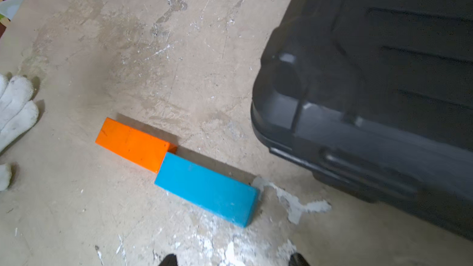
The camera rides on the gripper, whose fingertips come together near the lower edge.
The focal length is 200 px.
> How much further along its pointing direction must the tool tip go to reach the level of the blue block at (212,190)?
70 mm
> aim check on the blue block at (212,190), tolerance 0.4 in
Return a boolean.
false
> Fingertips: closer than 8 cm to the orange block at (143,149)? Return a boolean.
false
